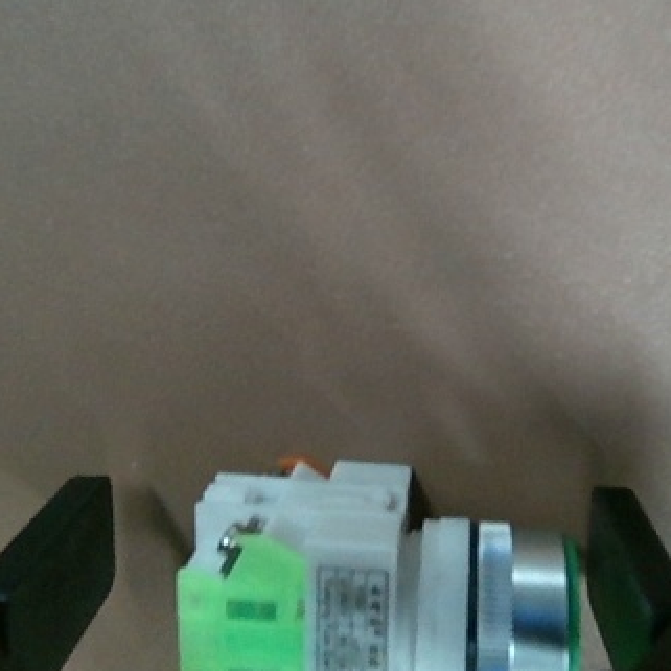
[INFO] L/R of the light-green block @ [245, 632] w.r.t. gripper: left
